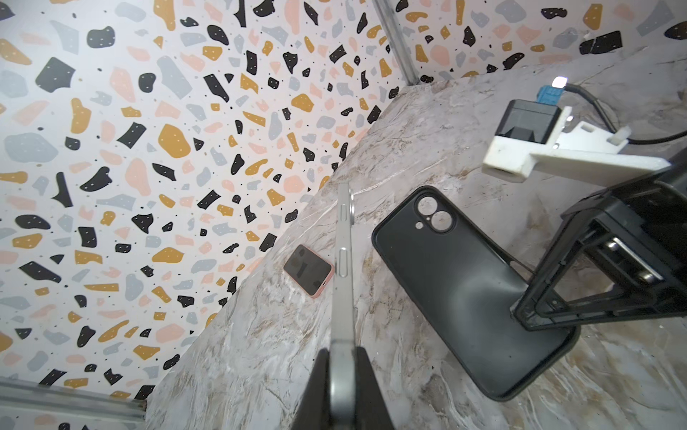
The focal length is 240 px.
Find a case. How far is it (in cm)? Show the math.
Pixel: (464, 278)
Opposite edges: (432, 326), (509, 254)
Apparent span = sqrt((509 - 432)^2 + (326 - 254)^2) = 105 px
Actual span ≈ 7.7 cm
Distance = focal length * actual span / apparent span = 240 * 7.7 / 105 = 17.6 cm
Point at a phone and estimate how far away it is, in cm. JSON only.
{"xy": [344, 261], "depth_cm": 10.8}
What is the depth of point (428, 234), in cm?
21.0
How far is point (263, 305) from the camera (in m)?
0.565
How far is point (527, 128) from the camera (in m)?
0.163
